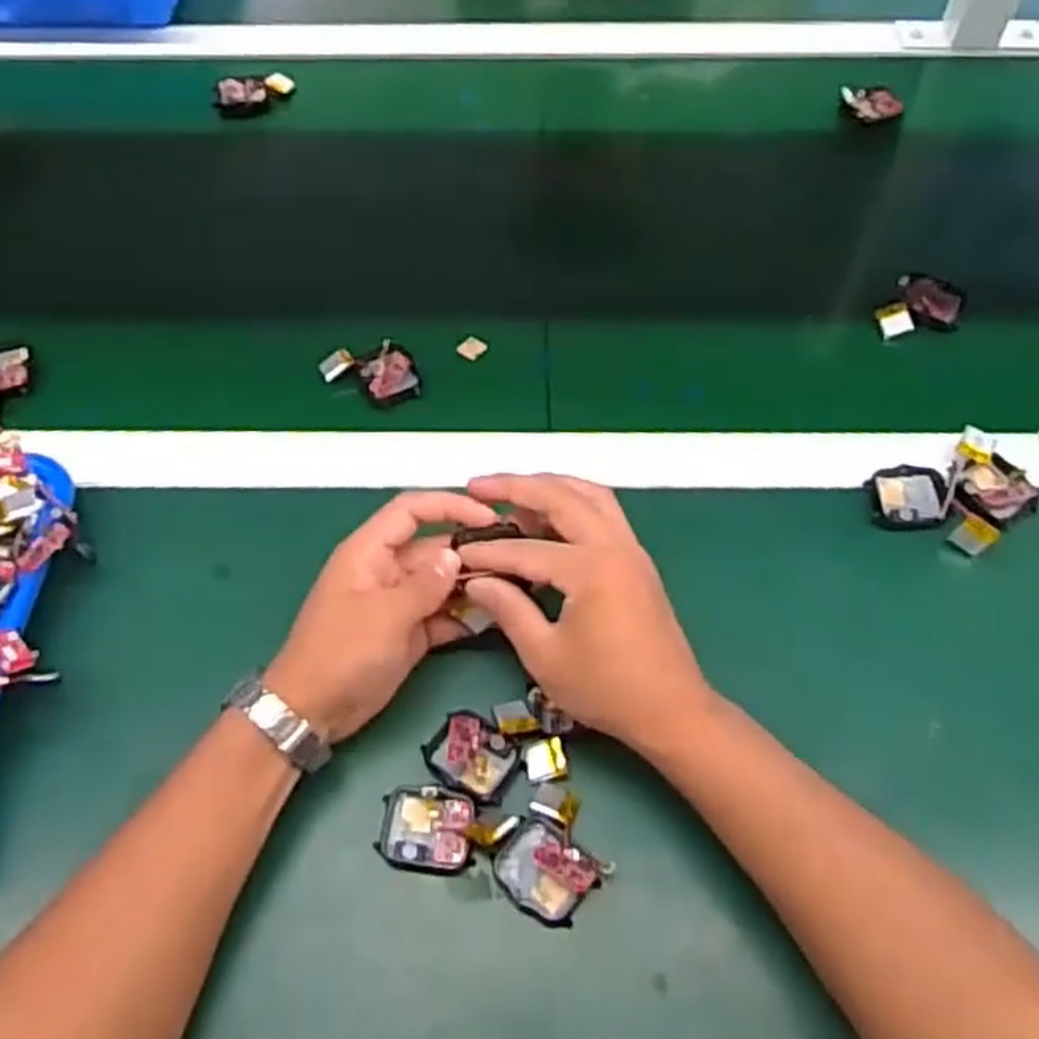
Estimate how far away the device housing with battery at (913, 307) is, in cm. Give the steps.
Edges: (875, 310), (963, 310)
True size ≈ 6.0 cm
Size in pixels = 963 − 875 = 88 px
Focal length ≈ 950 px
Distance from the camera = focal length × true size ÷ size in pixels = 950 × 6.0 ÷ 88 = 64.8 cm
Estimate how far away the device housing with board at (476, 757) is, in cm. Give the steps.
Edges: (435, 734), (511, 780)
True size ≈ 4.5 cm
Size in pixels = √((511 − 435)² + (780 − 734)²) = 89 px
Distance from the camera = focal length × true size ÷ size in pixels = 950 × 4.5 ÷ 89 = 48.0 cm
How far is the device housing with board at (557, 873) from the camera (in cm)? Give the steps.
Edges: (505, 843), (581, 903)
True size ≈ 4.7 cm
Size in pixels = √((581 − 505)² + (903 − 843)²) = 97 px
Distance from the camera = focal length × true size ÷ size in pixels = 950 × 4.7 ÷ 97 = 46.0 cm
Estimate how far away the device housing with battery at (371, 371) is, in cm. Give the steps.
Edges: (318, 374), (419, 374)
True size ≈ 6.5 cm
Size in pixels = 419 − 318 = 101 px
Distance from the camera = focal length × true size ÷ size in pixels = 950 × 6.5 ÷ 101 = 61.1 cm
